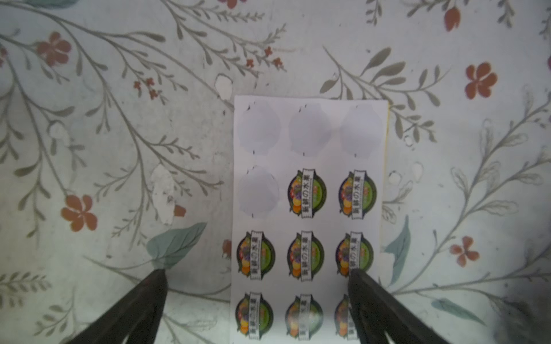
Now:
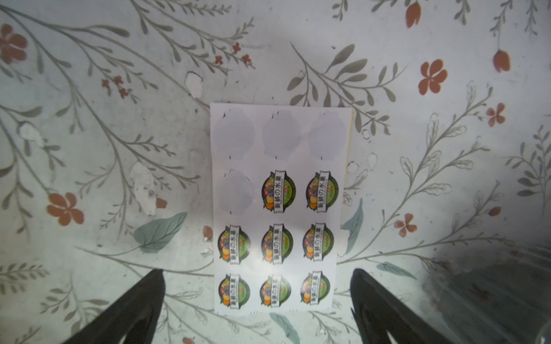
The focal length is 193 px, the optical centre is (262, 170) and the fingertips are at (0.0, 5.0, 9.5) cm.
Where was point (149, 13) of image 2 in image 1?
[185, 20]
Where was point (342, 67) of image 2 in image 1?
[378, 70]
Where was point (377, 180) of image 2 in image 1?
[425, 194]
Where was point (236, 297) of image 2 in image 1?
[256, 322]
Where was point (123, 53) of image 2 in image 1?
[157, 56]
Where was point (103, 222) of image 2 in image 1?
[116, 230]
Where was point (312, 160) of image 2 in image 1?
[345, 157]
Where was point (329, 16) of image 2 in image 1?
[363, 21]
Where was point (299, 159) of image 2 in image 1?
[329, 156]
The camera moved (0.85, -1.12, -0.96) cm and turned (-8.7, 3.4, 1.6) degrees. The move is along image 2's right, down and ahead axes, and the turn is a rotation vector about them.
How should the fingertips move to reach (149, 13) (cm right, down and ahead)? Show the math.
Match in image 1: (185, 20)
Lens distortion: small
Without the rotation = (185, 20) rotated by (8.7, -3.4, -1.6) degrees = (153, -37)
Disparity in y = -37 − 13 = -50 px
Pixels from centre = -37 − 170 = -207 px
Depth = (focal length × move down − pixels from centre × move ahead) / disparity = (193 × (-1.12) − (-207) × (-0.96)) / (-50) = (-216.16 − 198.72) / (-50) = -414.88 / (-50) = 8.3 cm
Right of the camera ≈ -4.9 cm
Down from the camera ≈ -6.4 cm
Offset = (right, down, depth) − fingertips = (-4.9, -6.4, 8.3) − (0.0, 5.0, 9.5) = (-4.9, -11.4, -1.2) cm
Between the fingers? no
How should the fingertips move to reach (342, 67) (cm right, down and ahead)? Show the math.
Match in image 1: (378, 70)
Lens distortion: small
Without the rotation = (378, 70) rotated by (8.7, -3.4, -1.6) degrees = (370, 30)
Disparity in y = 30 − 67 = -37 px
Pixels from centre = 30 − 170 = -140 px
Depth = (focal length × move down − pixels from centre × move ahead) / disparity = (193 × (-1.12) − (-140) × (-0.96)) / (-37) = (-216.16 − 134.4) / (-37) = -350.56 / (-37) = 9.5 cm
Right of the camera ≈ 4.0 cm
Down from the camera ≈ -4.7 cm
Offset = (right, down, depth) − fingertips = (4.0, -4.7, 9.5) − (0.0, 5.0, 9.5) = (4.0, -9.7, 0.0) cm
Between the fingers? no
